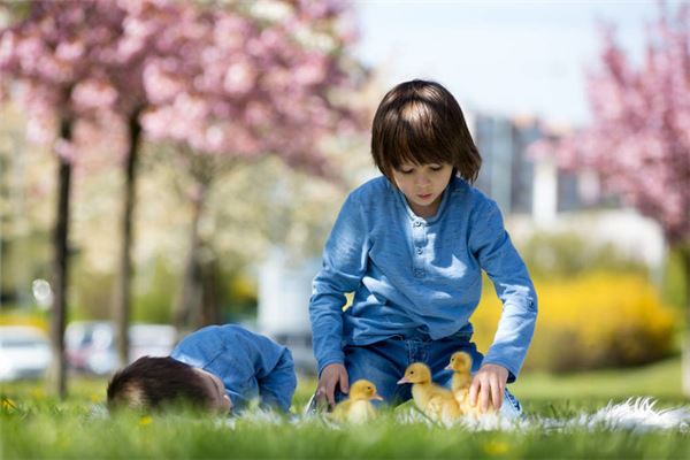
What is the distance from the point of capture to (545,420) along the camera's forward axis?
7.59 meters

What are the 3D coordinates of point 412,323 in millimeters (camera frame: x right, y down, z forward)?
(262, 365, 8554)

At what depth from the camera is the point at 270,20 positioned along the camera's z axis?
28725mm

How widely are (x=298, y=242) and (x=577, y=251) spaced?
2053cm

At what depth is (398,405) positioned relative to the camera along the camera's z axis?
27.7 feet

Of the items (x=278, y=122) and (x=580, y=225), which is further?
(x=580, y=225)

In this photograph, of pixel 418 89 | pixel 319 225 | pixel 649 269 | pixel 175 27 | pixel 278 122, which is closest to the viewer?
pixel 418 89

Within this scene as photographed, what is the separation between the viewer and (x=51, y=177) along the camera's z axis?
47783 mm

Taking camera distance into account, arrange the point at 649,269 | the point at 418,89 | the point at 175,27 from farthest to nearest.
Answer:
1. the point at 649,269
2. the point at 175,27
3. the point at 418,89

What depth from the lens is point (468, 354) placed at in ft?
26.1

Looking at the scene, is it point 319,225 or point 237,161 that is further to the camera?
point 319,225

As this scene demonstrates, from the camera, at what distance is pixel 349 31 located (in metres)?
30.3

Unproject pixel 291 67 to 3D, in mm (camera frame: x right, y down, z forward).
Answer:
(-721, -2195, 29657)

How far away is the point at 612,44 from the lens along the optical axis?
3896 centimetres

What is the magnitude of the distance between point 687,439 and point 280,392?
3.61 metres

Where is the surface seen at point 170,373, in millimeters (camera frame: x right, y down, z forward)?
(-583, 479, 7360)

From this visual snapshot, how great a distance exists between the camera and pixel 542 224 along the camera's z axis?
252ft

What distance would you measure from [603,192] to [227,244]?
12688 millimetres

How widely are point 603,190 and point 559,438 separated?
35256mm

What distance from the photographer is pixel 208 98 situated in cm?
2857

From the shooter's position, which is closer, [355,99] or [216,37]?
[216,37]

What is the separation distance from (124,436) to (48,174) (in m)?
43.2

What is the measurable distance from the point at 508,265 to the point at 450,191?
0.51m
